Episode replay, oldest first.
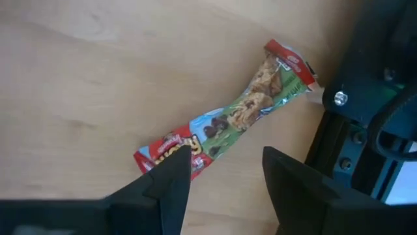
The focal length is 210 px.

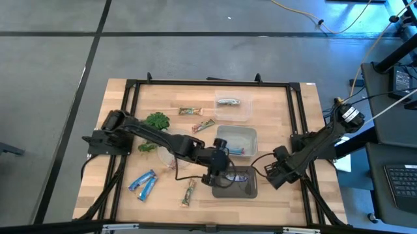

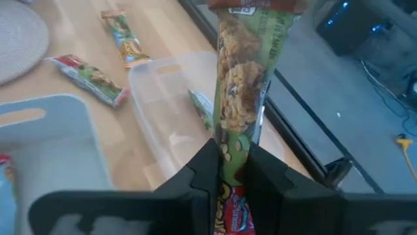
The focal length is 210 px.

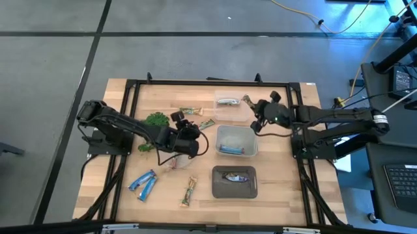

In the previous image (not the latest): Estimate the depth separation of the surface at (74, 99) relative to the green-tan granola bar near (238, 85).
14.1 centimetres

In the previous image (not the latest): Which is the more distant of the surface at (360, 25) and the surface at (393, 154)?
the surface at (360, 25)

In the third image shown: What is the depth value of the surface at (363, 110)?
209.8 centimetres

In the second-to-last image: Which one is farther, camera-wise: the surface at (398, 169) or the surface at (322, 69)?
the surface at (322, 69)

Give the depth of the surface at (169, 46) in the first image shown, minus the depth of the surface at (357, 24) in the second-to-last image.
-228.0 centimetres

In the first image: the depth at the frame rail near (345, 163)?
13.7 centimetres

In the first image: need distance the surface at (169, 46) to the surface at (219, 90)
4.0 centimetres

